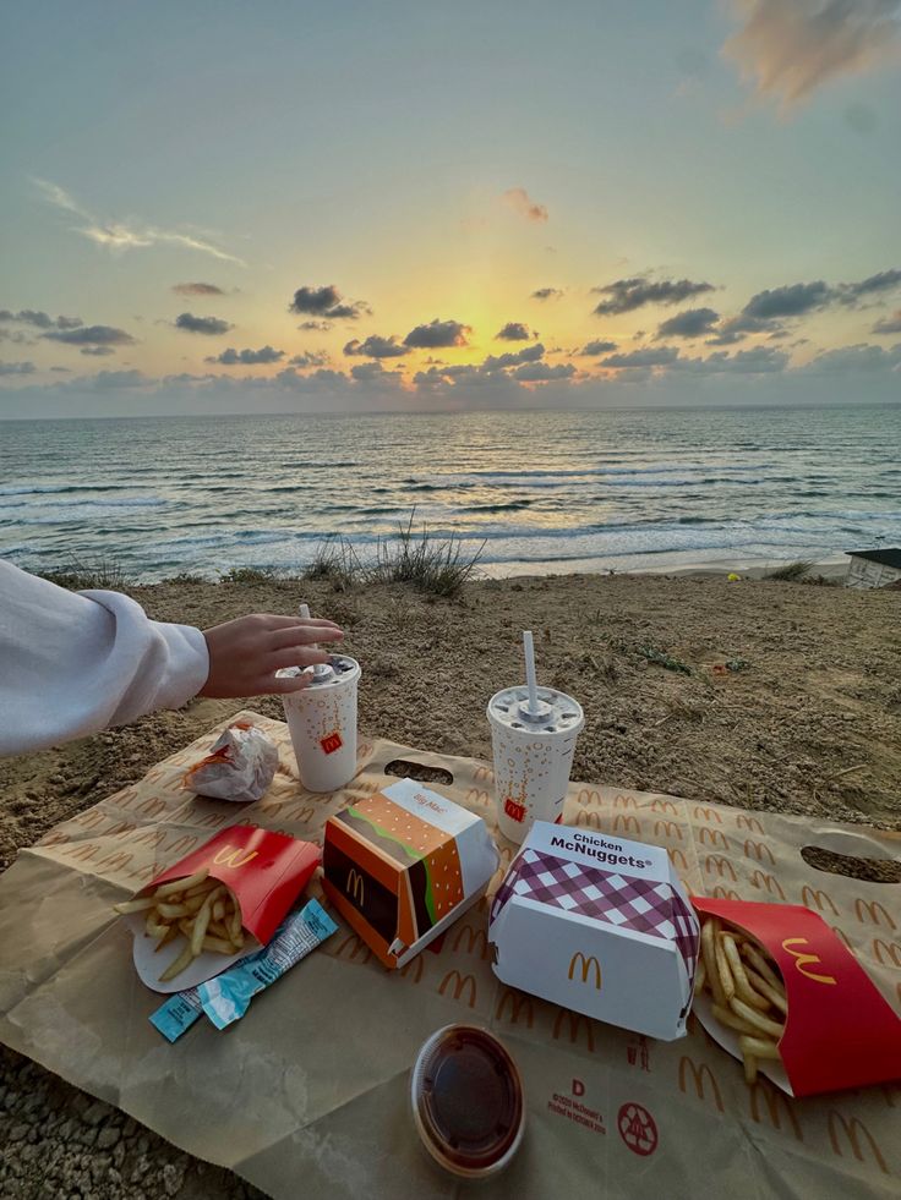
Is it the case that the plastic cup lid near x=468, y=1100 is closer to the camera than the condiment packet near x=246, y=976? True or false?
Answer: true
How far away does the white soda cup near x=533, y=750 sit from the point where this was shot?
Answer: Looks like 48.6 cm.
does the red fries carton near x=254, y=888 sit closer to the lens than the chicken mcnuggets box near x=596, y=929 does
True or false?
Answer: false
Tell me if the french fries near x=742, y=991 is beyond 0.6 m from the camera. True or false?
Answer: false
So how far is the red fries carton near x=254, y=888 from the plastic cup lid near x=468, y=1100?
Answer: Just about 18.2 cm.
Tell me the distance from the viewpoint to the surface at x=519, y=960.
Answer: Around 37.8 cm.
